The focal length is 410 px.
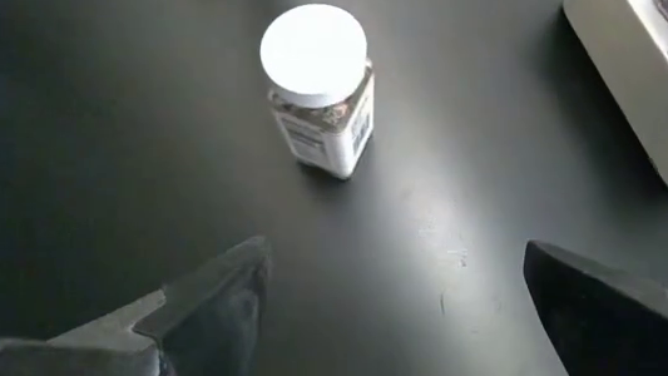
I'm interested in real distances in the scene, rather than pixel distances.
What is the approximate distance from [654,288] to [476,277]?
0.184 meters

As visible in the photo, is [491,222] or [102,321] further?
[491,222]

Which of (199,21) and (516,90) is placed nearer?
(516,90)

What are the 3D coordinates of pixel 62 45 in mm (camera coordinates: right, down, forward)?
(-217, -114, 336)

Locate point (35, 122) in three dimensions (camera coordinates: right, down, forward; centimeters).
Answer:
(-22.3, -4.9, 31.5)

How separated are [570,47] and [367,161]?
177 mm

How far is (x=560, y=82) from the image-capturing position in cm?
28.5

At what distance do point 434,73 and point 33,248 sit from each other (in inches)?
11.95

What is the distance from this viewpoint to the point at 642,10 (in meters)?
0.289

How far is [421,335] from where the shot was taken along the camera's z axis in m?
0.242

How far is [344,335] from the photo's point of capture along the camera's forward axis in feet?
0.809

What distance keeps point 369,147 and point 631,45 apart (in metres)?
0.174

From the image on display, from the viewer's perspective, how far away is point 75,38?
1.105 feet

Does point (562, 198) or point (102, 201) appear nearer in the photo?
point (562, 198)

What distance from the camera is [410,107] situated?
0.950 feet

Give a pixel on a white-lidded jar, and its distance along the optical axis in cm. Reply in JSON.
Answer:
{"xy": [316, 83], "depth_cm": 17.6}

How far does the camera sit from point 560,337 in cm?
8.8

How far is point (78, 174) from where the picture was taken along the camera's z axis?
29.8cm
